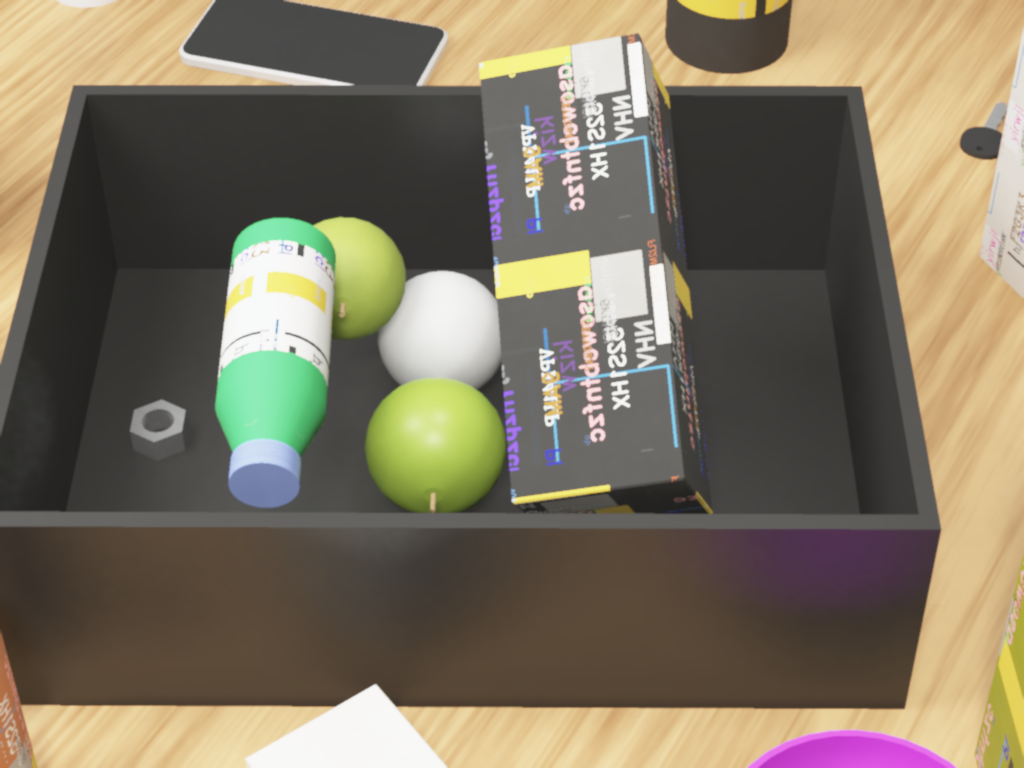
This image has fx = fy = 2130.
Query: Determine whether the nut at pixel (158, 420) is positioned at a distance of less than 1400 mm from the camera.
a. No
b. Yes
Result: b. Yes
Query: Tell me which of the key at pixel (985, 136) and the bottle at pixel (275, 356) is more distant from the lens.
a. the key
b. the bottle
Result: a. the key
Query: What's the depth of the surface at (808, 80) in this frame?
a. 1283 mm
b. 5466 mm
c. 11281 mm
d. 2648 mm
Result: a. 1283 mm
